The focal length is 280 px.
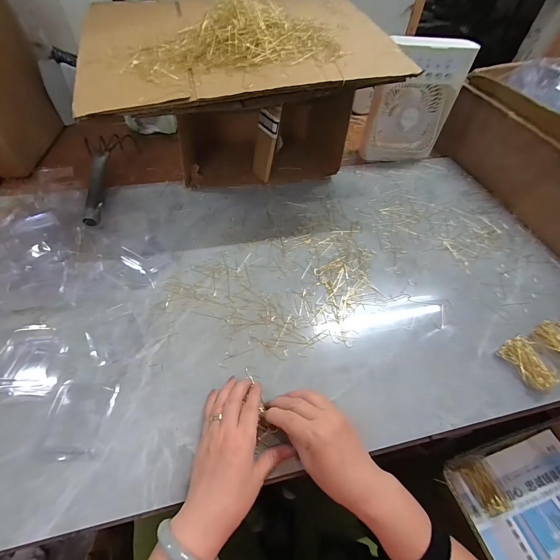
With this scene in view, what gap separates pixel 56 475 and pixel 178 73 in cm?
55.6

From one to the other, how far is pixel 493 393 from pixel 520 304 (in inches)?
7.48

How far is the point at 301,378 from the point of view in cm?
39.4

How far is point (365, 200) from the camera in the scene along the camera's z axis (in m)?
0.66

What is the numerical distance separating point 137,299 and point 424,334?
0.46 meters

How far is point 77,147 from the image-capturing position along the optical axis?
740 millimetres

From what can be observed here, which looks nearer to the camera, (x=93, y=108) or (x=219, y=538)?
(x=219, y=538)

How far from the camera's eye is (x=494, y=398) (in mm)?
386

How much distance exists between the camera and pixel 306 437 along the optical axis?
0.30 meters

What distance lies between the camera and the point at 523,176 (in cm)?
67.6

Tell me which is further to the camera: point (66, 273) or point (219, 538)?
point (66, 273)

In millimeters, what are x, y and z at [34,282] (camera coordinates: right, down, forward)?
(-398, 4, 460)

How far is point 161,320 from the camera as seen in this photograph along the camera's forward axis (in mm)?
443

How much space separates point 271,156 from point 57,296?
48.0 cm

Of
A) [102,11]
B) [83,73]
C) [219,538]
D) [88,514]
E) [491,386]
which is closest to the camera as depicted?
[219,538]

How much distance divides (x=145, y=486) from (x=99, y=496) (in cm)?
4.8

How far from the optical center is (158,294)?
1.536ft

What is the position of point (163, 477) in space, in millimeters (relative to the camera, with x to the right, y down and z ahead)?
(-131, 222, 320)

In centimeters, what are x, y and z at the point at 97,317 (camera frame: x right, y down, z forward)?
(-28.0, 5.8, 43.6)

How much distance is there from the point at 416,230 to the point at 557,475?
50.7 cm

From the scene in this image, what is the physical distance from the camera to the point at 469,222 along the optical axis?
2.046ft

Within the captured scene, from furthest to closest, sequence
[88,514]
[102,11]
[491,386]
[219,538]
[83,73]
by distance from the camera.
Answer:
[102,11] → [83,73] → [491,386] → [88,514] → [219,538]
